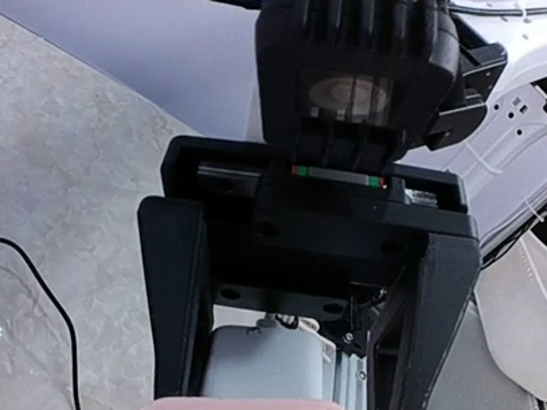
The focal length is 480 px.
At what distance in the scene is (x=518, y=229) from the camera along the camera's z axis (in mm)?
748

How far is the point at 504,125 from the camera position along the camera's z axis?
437 millimetres

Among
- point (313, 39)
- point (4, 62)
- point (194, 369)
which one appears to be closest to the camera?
point (313, 39)

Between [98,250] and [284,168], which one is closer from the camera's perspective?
[284,168]

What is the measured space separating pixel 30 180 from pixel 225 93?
0.352m

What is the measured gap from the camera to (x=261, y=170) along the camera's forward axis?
0.145 metres

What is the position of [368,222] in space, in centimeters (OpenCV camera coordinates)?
(2.8, 0.5, 13.6)

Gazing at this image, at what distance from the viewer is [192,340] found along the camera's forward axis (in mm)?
124

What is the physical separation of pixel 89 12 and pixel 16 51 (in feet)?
0.509

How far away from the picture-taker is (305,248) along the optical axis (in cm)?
14.6

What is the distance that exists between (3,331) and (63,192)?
168mm

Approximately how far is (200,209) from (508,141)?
0.406 metres

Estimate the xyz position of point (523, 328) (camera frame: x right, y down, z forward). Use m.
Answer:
(0.421, 0.197, 0.701)

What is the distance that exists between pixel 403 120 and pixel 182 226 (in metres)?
0.065

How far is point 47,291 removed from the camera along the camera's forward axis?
13.88 inches

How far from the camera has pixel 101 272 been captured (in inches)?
15.82

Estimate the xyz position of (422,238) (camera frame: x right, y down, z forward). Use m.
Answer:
(0.045, 0.009, 0.137)

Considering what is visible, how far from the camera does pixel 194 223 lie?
0.426ft

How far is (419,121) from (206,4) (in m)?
0.603

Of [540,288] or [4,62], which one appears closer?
[4,62]

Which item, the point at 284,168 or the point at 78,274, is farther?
the point at 78,274

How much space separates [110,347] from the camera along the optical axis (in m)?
0.356

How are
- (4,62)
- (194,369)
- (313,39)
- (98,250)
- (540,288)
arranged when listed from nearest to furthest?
(313,39) < (194,369) < (98,250) < (4,62) < (540,288)
